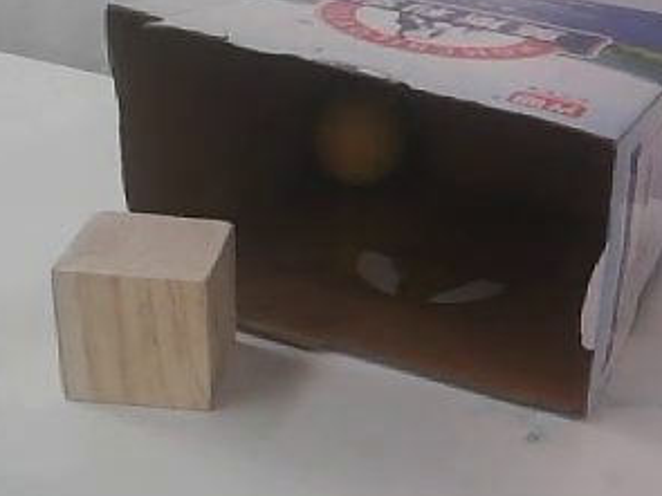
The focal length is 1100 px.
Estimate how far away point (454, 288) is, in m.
0.575
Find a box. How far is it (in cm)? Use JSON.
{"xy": [447, 50], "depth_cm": 49.2}
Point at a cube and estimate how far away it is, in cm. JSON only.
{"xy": [142, 310], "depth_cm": 44.3}
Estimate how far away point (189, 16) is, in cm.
49.1
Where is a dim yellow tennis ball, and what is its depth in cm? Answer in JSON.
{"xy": [360, 140], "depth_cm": 65.2}
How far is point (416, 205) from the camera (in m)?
0.665
